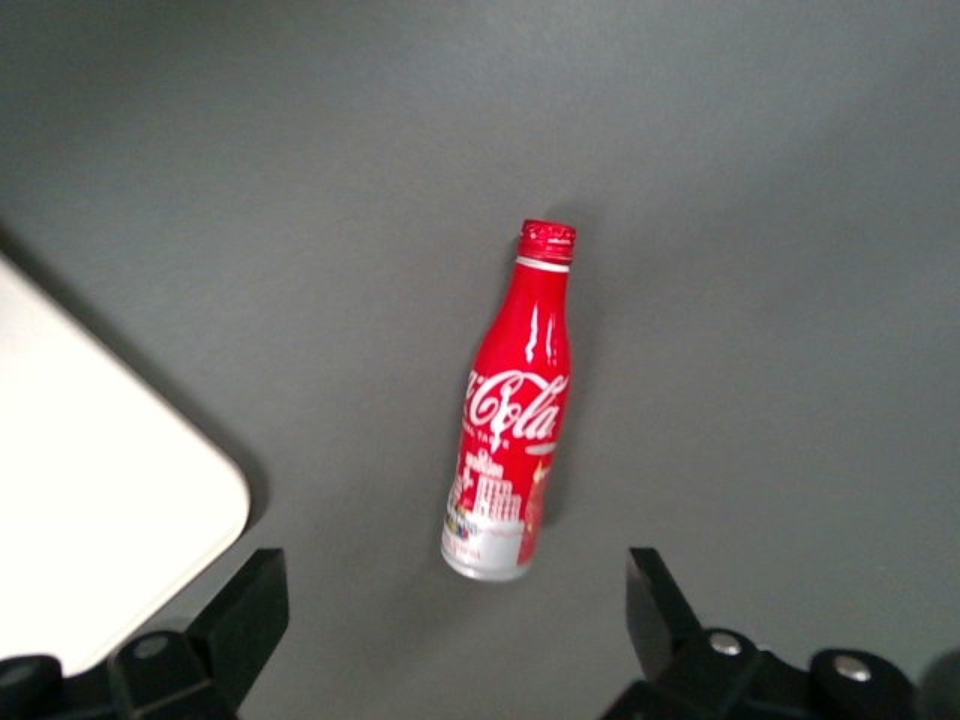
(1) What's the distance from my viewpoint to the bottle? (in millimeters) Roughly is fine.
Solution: 268 millimeters
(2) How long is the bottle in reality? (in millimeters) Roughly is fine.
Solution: 180 millimeters
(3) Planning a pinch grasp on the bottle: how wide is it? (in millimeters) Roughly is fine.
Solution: 48 millimeters
